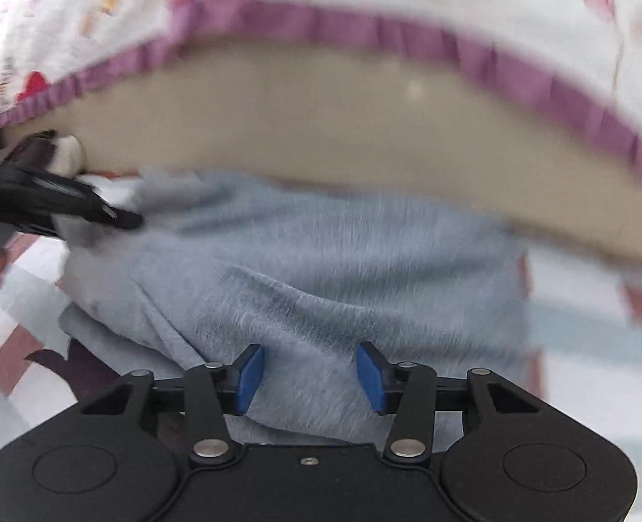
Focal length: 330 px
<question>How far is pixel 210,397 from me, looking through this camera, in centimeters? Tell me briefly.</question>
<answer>From where the picture was taken, pixel 210,397 is about 7.1 cm away.</answer>
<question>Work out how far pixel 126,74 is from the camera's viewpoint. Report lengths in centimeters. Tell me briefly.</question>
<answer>The depth of pixel 126,74 is 32.5 cm.</answer>
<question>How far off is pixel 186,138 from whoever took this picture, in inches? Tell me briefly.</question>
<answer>Pixel 186,138 has a depth from the camera of 15.2 in.</answer>
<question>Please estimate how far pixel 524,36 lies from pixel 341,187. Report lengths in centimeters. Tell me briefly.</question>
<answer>Measured point to point, pixel 524,36 and pixel 341,187 are 27.5 cm apart.</answer>
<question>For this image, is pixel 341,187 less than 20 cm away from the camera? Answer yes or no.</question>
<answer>no</answer>
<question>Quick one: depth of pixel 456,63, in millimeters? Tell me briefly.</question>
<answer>Measured from the camera, pixel 456,63 is 259 mm away.</answer>
